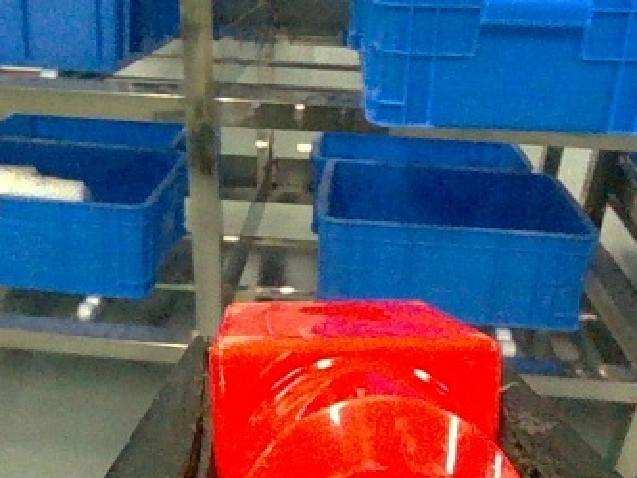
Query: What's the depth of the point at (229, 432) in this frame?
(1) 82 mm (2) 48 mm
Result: 1
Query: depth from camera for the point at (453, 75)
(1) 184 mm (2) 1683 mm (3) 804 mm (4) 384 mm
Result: 3
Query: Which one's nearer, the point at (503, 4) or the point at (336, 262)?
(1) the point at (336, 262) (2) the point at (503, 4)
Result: 2
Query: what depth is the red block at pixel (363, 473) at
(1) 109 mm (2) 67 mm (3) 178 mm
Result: 2
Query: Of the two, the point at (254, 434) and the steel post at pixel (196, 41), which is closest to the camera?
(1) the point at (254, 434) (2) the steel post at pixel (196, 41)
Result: 1
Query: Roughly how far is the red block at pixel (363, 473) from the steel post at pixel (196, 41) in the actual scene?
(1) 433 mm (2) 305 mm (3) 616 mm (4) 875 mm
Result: 4
